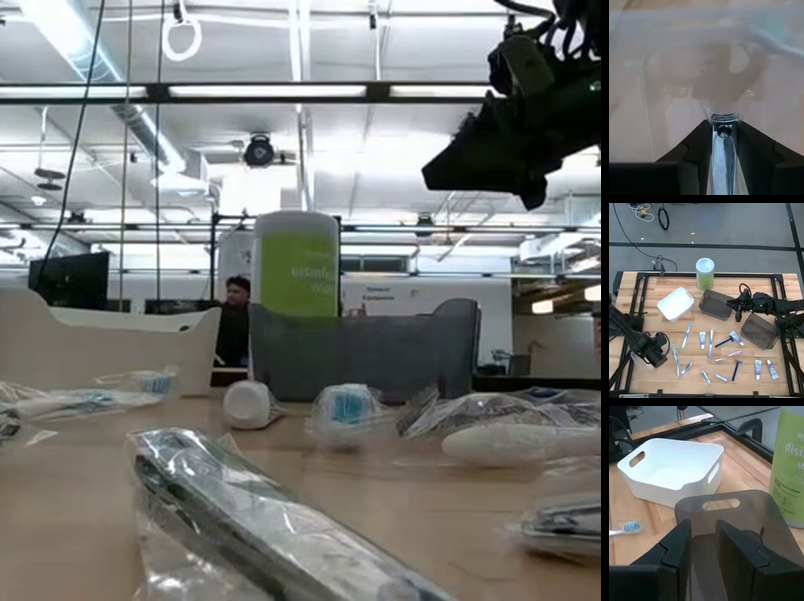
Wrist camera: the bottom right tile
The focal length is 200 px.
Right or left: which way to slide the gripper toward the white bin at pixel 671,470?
left
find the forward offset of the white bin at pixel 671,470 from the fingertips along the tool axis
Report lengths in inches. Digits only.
15.3
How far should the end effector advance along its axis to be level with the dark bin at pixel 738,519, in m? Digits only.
0.187
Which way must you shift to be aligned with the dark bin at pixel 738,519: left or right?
right
